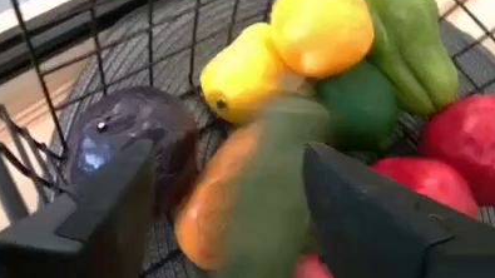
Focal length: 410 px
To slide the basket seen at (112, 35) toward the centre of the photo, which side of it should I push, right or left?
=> Left
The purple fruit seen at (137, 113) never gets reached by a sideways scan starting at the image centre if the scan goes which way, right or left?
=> Right
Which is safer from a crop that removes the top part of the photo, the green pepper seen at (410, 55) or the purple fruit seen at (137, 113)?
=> The purple fruit
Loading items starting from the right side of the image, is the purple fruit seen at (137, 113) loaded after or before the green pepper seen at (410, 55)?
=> After
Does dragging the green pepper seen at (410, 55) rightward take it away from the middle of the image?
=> Yes
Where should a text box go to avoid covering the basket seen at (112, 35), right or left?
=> Right
